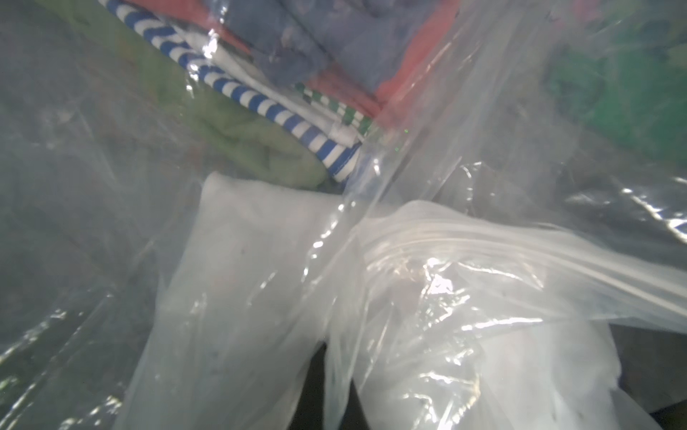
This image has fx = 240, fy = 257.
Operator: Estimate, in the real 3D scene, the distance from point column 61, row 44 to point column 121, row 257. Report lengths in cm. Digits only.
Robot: 12.2
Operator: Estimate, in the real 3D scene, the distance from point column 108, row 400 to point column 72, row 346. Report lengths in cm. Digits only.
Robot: 2.5
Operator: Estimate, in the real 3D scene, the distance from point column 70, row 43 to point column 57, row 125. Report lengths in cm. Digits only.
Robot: 5.1
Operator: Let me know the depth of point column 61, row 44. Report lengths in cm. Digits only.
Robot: 13.2
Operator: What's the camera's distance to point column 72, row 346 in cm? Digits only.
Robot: 9.4
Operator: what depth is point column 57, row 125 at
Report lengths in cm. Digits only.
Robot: 11.9
